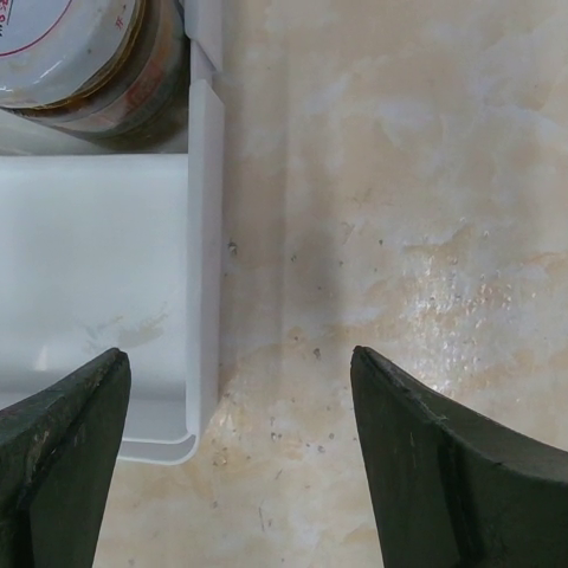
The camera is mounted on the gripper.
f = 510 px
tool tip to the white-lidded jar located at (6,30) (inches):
4
